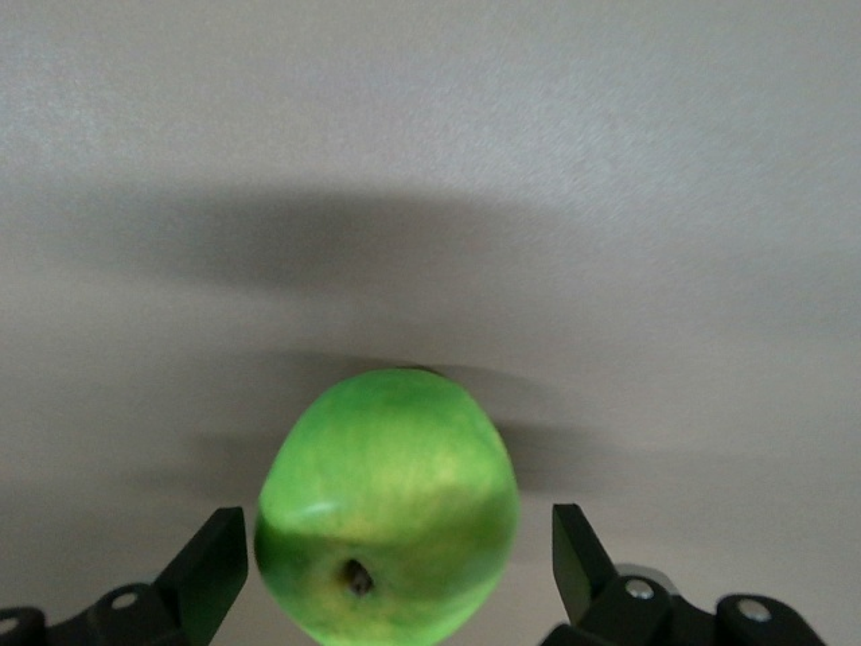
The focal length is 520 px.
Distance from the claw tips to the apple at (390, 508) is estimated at 3.9 centimeters.
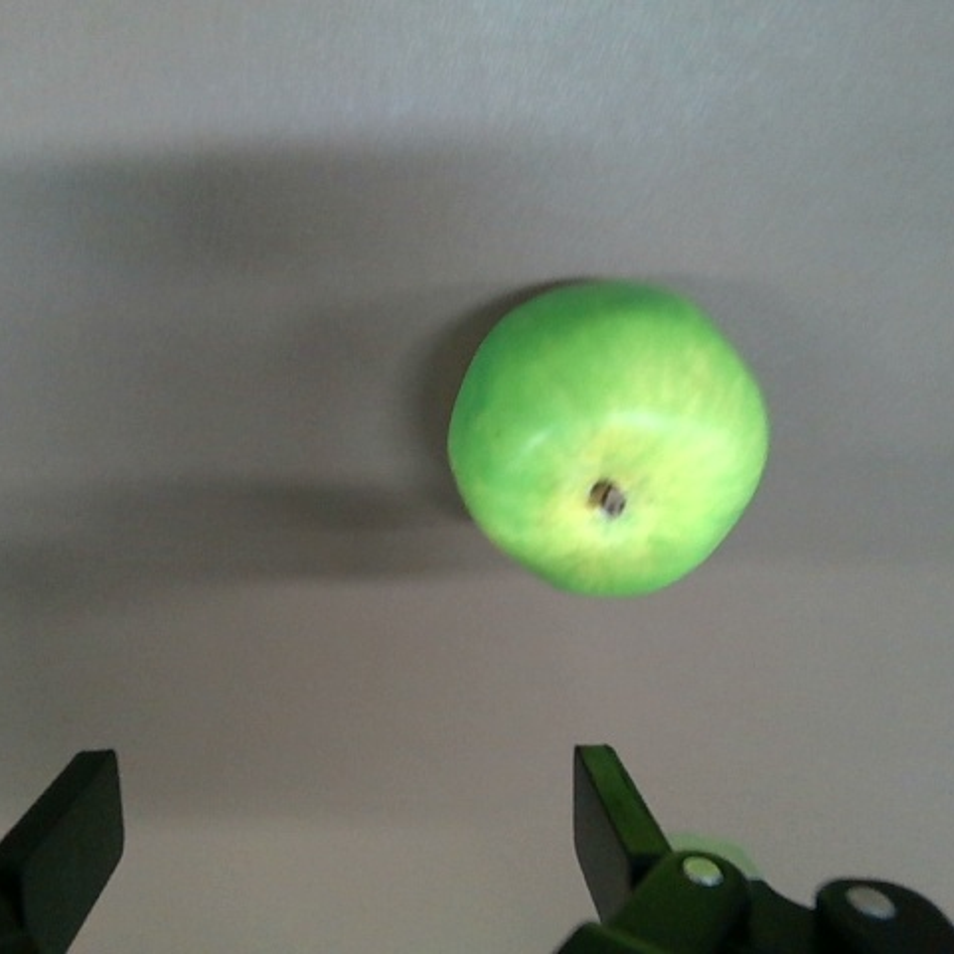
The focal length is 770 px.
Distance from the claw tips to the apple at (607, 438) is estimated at 9.0 centimeters.
